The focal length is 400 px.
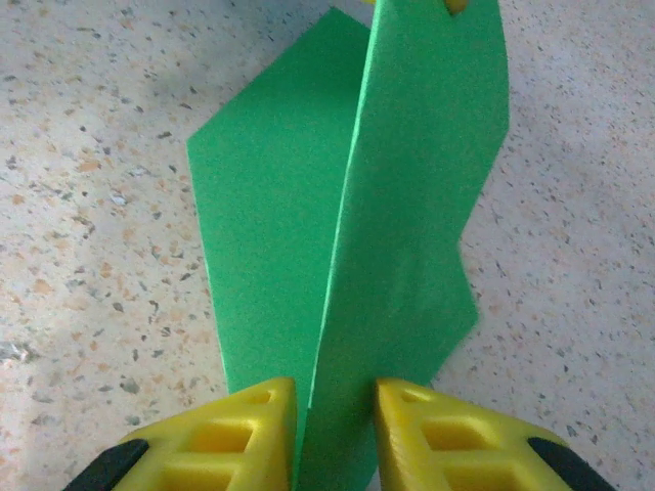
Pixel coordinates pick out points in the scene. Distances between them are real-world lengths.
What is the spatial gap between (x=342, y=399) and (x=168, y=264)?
0.062 metres

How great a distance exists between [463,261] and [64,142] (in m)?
0.137

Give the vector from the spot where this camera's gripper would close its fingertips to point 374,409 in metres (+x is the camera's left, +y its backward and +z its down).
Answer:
(-0.009, 0.002, 0.002)

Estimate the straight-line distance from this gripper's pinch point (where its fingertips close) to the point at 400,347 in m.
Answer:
0.026

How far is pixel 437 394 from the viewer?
3.14 inches

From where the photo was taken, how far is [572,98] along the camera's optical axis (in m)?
0.219

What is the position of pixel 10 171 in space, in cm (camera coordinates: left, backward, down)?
(8.8, -10.9, -2.2)

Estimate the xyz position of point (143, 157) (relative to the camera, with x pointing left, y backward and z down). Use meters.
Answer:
(0.058, -0.124, -0.029)

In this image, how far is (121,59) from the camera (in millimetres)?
135

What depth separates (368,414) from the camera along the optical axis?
0.098m

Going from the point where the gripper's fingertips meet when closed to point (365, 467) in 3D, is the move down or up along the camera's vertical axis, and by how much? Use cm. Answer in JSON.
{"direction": "down", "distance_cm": 2.2}

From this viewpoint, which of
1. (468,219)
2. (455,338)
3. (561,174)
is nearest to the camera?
(455,338)

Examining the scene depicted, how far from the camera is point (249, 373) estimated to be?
4.24 inches

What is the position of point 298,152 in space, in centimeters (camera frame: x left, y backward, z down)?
(1.1, -13.9, -3.4)

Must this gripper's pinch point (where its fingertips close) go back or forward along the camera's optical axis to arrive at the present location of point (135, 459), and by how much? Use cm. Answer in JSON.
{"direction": "back", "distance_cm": 3.4}

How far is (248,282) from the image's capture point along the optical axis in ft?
0.385

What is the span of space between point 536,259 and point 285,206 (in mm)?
106

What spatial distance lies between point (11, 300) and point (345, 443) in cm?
8.9

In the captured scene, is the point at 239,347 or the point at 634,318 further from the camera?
the point at 634,318

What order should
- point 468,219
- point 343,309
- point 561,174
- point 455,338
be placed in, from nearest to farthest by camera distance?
point 343,309 → point 455,338 → point 468,219 → point 561,174

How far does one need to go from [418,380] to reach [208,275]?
70mm

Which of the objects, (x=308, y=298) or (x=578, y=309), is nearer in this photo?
(x=308, y=298)

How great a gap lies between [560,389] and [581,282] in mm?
49

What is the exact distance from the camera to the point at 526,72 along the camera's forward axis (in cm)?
21.4

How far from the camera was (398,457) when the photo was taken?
6.2 centimetres

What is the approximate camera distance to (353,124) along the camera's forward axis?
15.0cm

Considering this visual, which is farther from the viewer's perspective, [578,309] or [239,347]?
[578,309]
